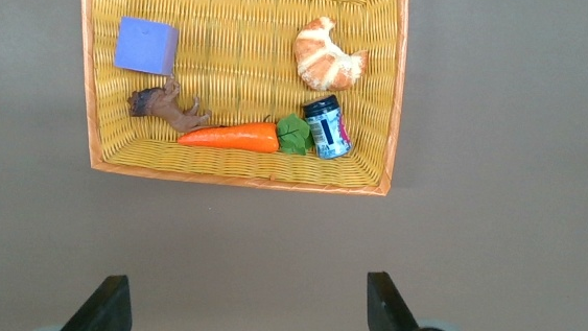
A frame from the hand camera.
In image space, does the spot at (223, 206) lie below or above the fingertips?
above
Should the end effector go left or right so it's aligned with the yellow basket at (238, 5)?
left
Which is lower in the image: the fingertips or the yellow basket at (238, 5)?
the fingertips
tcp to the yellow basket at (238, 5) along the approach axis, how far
about 39.9 centimetres
